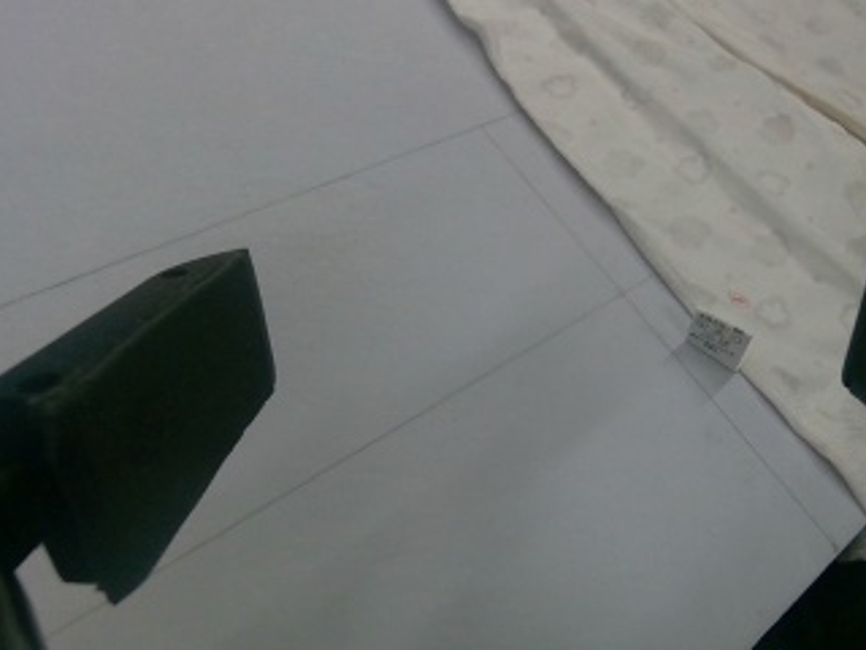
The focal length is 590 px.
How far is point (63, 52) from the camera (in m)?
0.220
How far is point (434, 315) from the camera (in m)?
0.195
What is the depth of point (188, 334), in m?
0.069
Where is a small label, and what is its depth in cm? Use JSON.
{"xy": [721, 337], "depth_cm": 19.4}
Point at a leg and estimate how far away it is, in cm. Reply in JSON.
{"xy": [756, 174], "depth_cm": 25.3}
